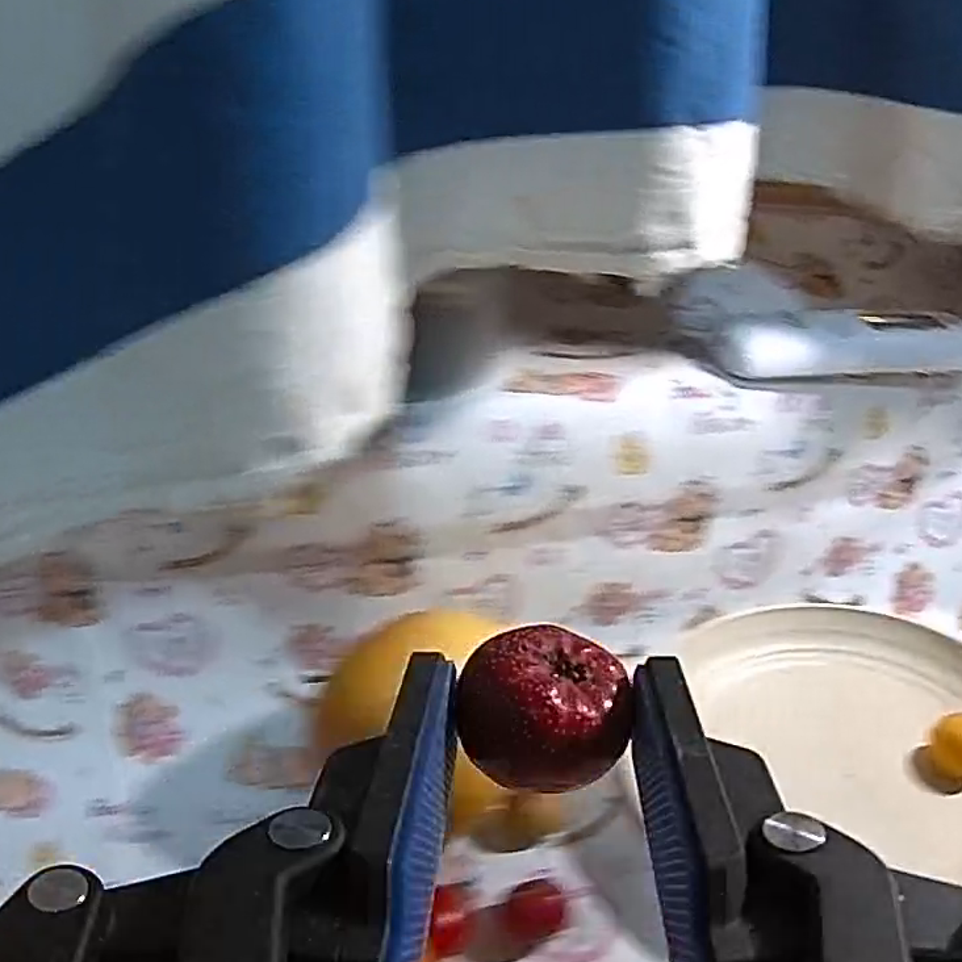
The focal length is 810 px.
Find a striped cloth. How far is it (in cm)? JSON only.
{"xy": [16, 21], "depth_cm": 15.8}
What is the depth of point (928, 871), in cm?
25.8
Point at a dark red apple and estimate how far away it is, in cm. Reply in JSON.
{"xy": [542, 697], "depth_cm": 11.1}
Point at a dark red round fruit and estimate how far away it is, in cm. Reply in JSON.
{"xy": [535, 911], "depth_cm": 24.1}
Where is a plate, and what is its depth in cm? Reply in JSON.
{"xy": [835, 691], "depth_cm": 35.4}
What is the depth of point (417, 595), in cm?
33.1
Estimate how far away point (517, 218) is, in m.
0.25
